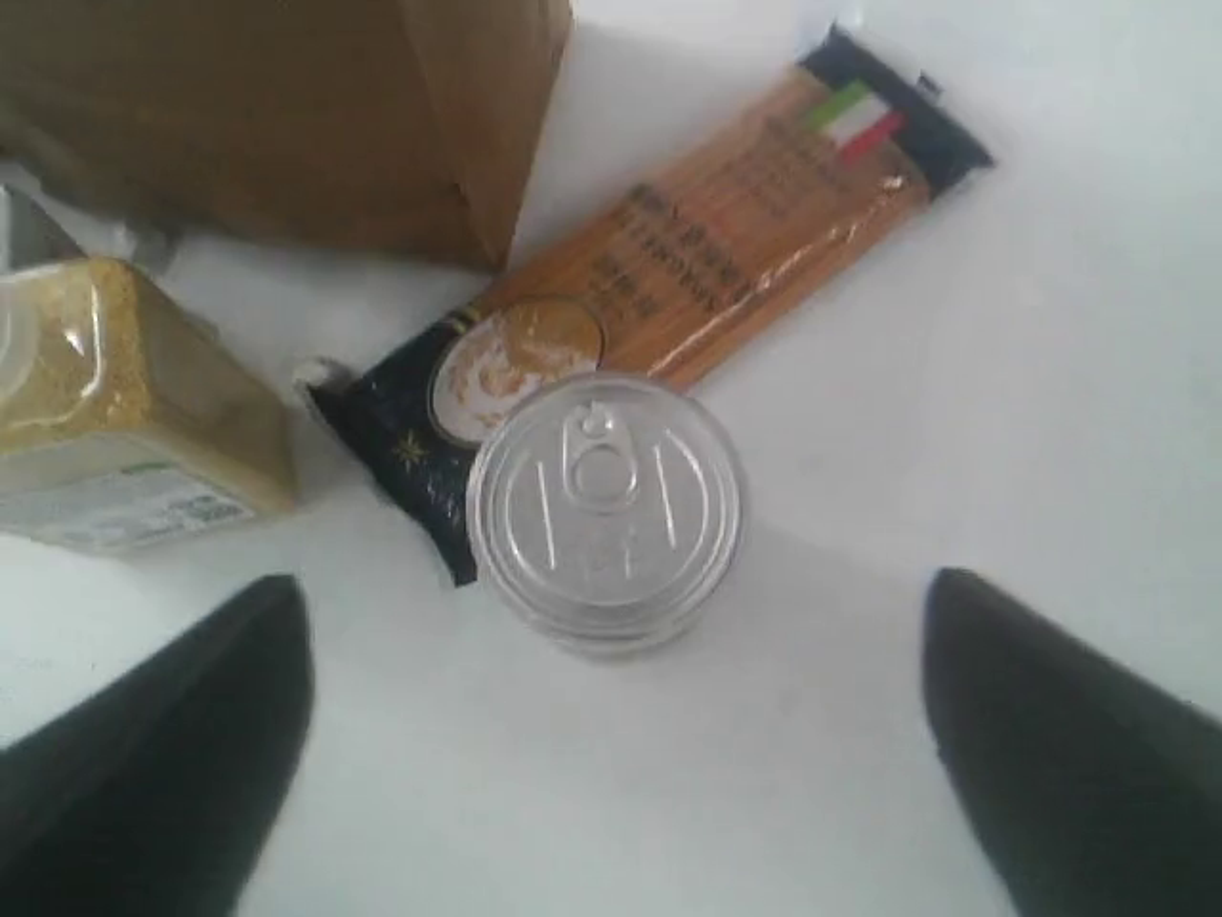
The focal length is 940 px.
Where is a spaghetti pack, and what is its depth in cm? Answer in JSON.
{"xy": [705, 249], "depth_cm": 39.6}
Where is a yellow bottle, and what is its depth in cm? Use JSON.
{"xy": [113, 411], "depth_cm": 25.0}
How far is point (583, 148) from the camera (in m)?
0.436
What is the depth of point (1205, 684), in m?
0.347
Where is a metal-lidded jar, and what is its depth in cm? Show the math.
Position in the image: (604, 501)
Endpoints: (525, 618), (687, 398)
Apparent size = √((687 − 525)² + (618 − 398)²) = 273 px
True size ≈ 7.5 cm
Depth = focal length × true size / apparent size = 940 × 7.5 / 273 = 25.8 cm
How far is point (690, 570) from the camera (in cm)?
24.8
